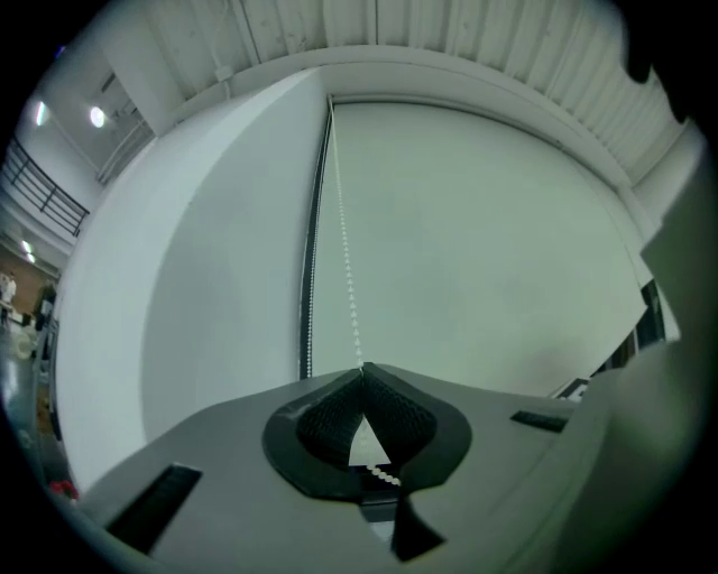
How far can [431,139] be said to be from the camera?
420 mm

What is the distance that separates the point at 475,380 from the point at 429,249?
228 millimetres

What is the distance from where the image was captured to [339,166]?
37.2 cm

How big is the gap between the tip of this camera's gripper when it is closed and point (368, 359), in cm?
13.1

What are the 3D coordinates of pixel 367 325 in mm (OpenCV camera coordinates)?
(12, 60, 245)

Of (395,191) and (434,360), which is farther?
(395,191)

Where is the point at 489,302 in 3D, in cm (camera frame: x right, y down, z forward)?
(22.2, 2.9, 24.5)

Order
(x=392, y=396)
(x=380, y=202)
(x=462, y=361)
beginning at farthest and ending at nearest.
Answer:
(x=380, y=202) → (x=462, y=361) → (x=392, y=396)

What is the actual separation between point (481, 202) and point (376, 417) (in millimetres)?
453

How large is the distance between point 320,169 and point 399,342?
43.0 centimetres

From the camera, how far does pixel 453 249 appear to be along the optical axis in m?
0.280

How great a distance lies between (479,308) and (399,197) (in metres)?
0.262

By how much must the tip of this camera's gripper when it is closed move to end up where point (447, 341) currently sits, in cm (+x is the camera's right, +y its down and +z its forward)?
(12.5, 3.2, 12.2)

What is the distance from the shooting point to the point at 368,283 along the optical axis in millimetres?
265

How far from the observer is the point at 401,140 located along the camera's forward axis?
0.415 metres

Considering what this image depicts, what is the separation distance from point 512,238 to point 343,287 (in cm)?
37.1

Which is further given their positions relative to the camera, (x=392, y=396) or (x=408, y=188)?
(x=408, y=188)

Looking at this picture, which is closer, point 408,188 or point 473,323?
point 473,323

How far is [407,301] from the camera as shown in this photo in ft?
0.832

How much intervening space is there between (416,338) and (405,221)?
0.210m

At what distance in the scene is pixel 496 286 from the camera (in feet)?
0.832

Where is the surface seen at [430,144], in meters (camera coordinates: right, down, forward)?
(0.219, -0.435, 0.409)

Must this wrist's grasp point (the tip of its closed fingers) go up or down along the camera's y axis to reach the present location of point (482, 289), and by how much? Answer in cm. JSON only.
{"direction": "up", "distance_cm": 4.5}

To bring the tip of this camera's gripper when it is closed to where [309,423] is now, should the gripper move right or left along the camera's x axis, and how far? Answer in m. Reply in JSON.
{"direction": "left", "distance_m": 0.028}

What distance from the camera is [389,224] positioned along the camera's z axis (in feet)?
0.991

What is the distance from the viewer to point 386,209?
315mm

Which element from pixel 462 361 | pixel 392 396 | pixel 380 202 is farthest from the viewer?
pixel 380 202
